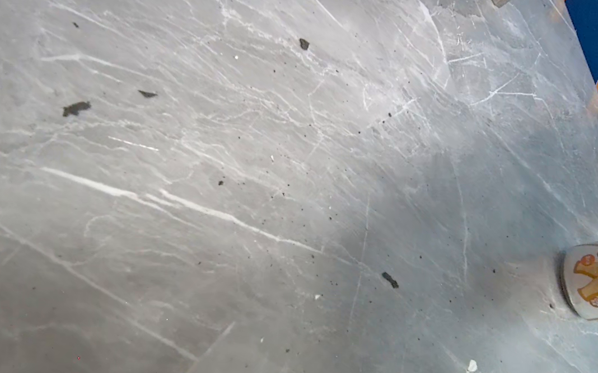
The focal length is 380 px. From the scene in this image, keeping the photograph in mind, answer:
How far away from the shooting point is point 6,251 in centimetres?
12.7

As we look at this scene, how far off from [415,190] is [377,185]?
0.035 metres

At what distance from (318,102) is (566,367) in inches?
11.45

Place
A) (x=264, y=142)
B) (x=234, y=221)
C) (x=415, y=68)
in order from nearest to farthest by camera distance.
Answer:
(x=234, y=221) < (x=264, y=142) < (x=415, y=68)

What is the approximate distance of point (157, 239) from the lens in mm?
154

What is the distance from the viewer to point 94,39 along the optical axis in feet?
0.545

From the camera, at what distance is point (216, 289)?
160mm

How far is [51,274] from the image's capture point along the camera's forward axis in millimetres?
131

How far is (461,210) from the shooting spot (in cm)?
27.5

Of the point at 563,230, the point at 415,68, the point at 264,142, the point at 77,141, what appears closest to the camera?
the point at 77,141

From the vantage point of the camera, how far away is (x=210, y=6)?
205mm

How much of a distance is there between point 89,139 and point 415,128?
205 millimetres

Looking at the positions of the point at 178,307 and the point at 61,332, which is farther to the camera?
the point at 178,307

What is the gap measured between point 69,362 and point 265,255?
0.085 meters

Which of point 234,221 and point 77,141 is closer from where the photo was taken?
point 77,141

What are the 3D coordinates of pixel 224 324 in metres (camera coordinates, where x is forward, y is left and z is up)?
(0.157, 0.032, -0.055)

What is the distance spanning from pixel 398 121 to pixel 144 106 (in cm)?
16.6

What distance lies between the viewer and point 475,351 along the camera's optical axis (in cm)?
23.9

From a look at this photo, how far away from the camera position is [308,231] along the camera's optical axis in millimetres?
196

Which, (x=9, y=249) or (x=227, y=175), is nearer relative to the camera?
(x=9, y=249)

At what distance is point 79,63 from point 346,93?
5.68 inches

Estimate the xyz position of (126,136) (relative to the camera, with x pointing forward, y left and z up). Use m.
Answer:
(0.161, 0.071, 0.019)

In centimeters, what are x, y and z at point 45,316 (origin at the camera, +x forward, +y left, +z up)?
(12.6, 8.6, -4.2)
